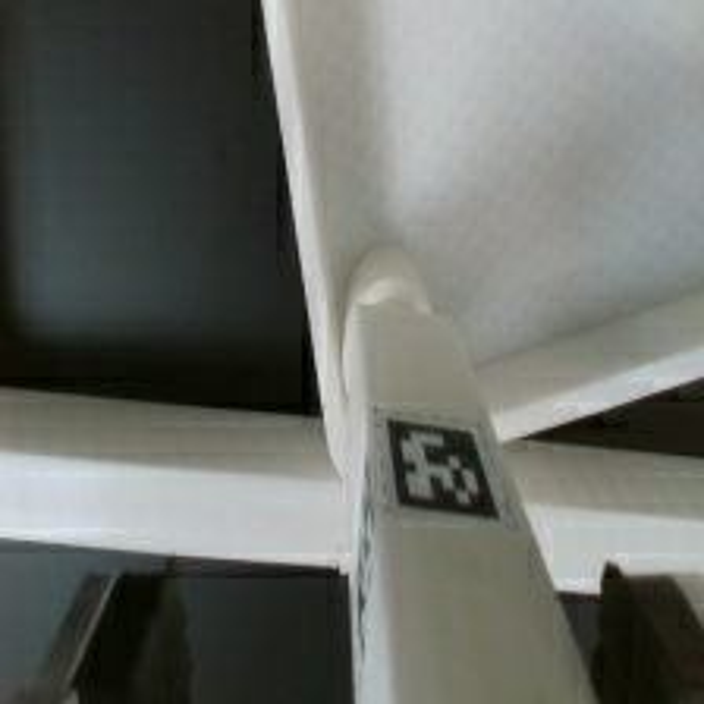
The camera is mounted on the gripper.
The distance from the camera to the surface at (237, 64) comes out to 18 cm.
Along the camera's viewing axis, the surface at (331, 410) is 17 cm out.
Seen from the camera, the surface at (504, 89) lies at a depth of 18 cm.
